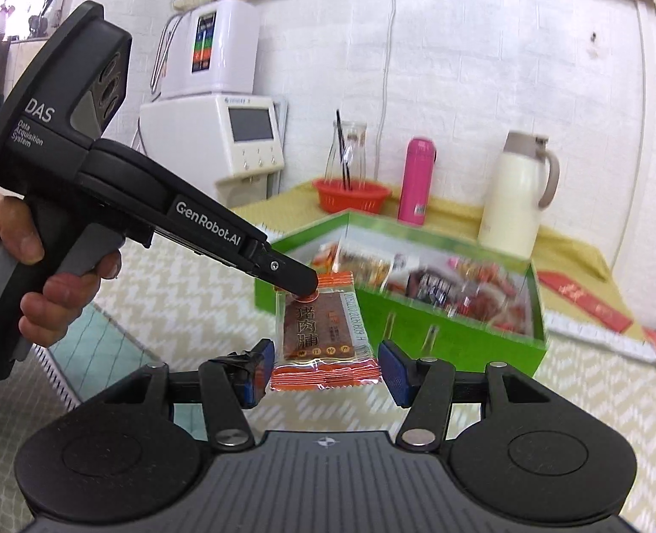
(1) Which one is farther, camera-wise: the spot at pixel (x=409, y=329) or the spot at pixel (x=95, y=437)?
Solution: spot at pixel (x=409, y=329)
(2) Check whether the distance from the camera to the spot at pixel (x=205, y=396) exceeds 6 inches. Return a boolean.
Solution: false
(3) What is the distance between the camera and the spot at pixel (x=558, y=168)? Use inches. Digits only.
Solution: 17.6
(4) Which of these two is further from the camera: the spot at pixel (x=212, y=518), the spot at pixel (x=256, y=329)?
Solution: spot at pixel (x=256, y=329)
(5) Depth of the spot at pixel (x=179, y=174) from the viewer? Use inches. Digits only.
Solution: 31.2
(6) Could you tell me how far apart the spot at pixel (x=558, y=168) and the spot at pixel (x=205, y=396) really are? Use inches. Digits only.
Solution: 24.6
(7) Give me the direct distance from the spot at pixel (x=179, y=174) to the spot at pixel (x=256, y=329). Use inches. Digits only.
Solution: 26.8
